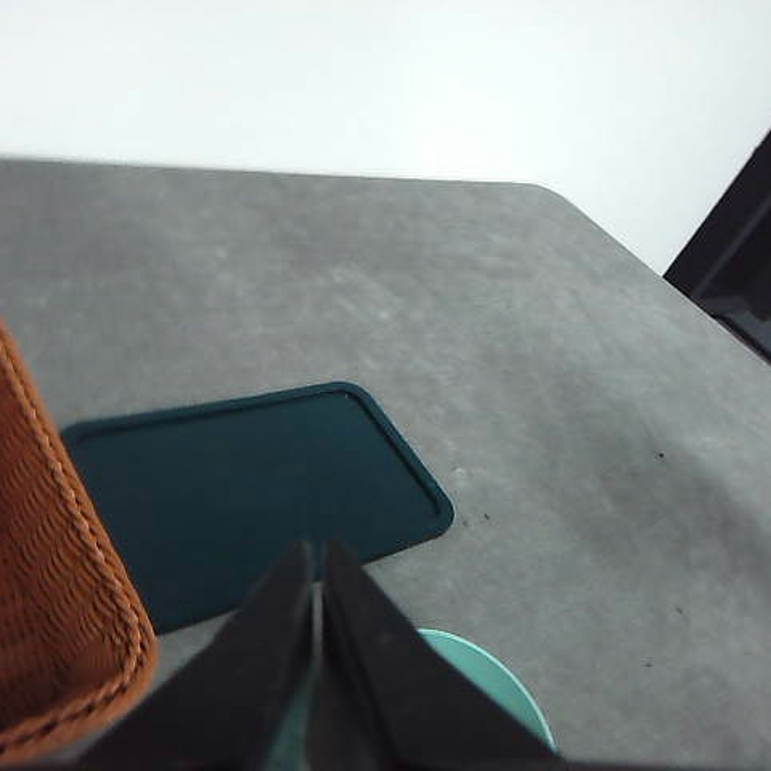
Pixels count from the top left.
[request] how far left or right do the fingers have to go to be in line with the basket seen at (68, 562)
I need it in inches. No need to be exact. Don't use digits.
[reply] Five inches left.
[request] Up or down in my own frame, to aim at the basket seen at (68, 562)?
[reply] Down.
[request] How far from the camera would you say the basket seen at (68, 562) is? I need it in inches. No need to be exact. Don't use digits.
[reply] Fifteen inches.
